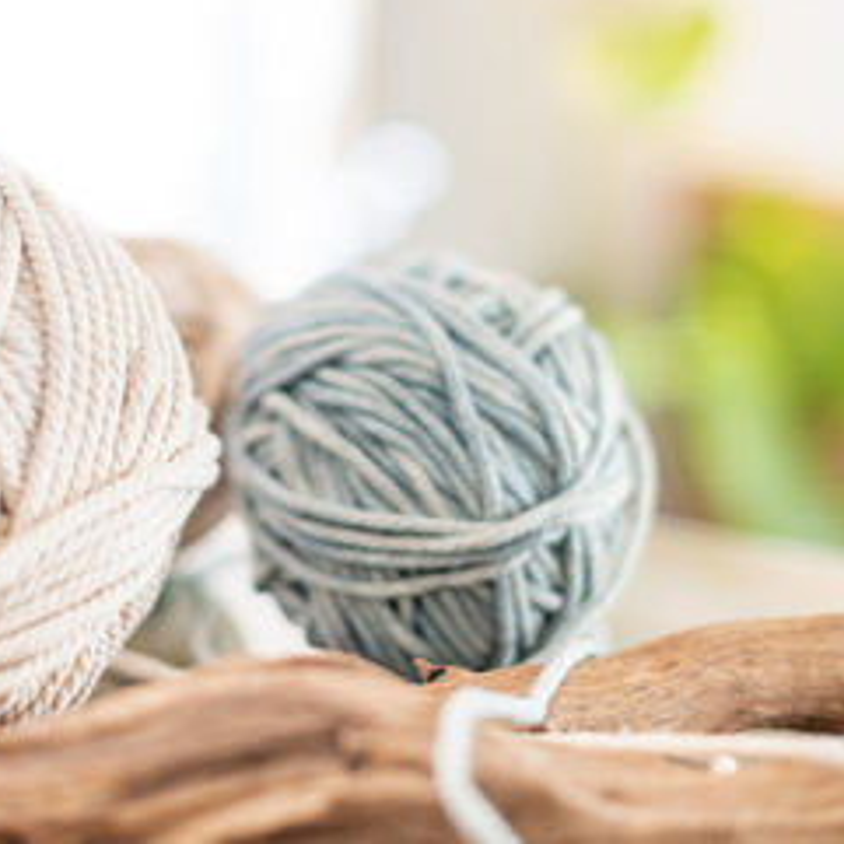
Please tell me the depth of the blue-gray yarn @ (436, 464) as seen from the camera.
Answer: 416 millimetres
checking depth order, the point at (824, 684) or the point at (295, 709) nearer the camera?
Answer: the point at (295, 709)
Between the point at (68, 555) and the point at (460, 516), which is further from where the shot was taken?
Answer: the point at (460, 516)
